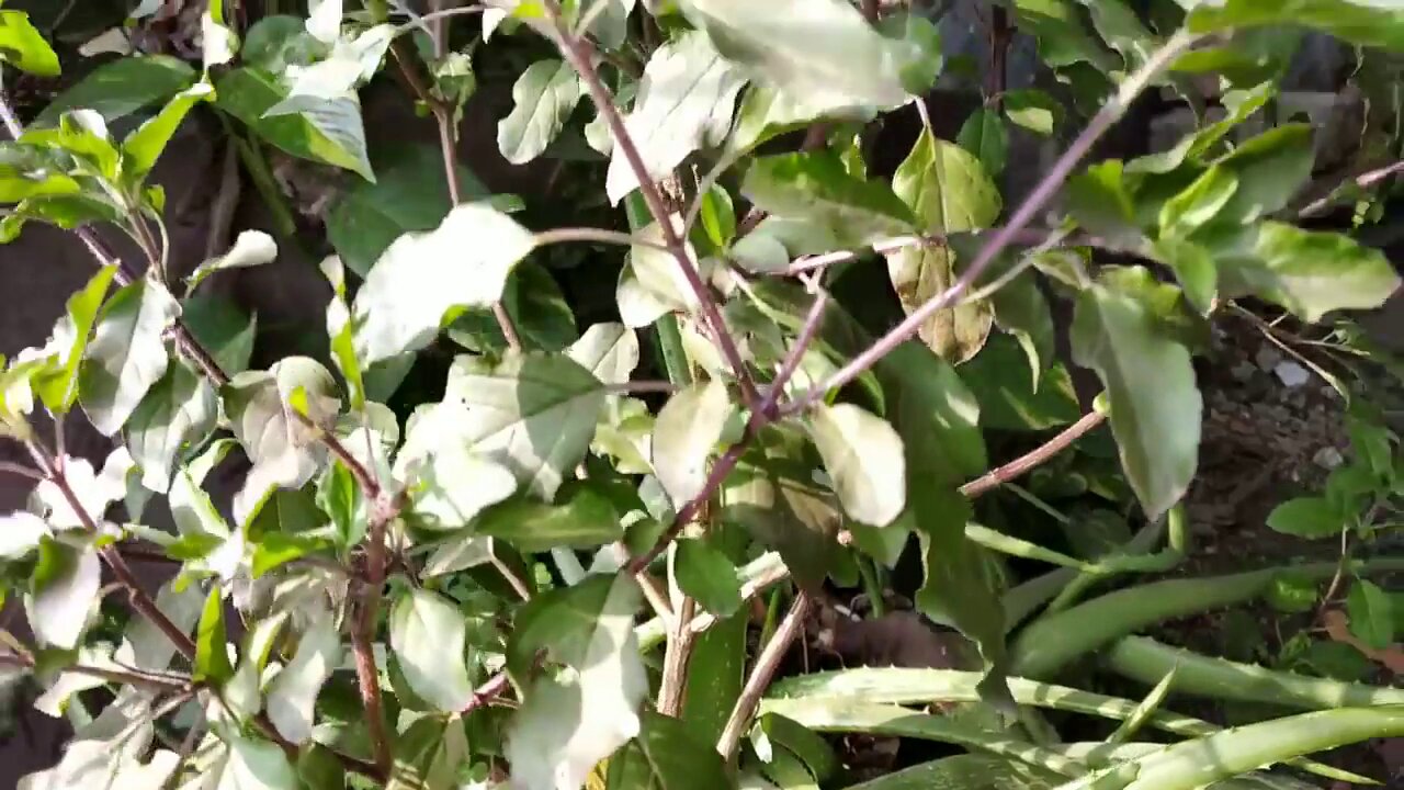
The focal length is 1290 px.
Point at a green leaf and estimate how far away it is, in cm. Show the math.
Location: (1141, 383)
Edges: (1109, 273), (1174, 500)
Span in pixels = √((1174 - 1109)² + (500 - 273)²) = 236 px
True span ≈ 5.0 cm
Distance = focal length · true span / span in pixels = 1290 · 5.0 / 236 = 27.3 cm
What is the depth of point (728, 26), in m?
0.25
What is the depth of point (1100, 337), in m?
0.28
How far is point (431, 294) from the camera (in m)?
0.30
